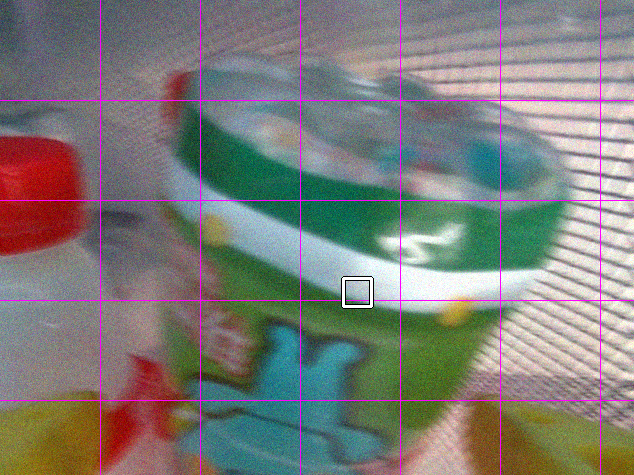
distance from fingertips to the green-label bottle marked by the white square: 0.04 m
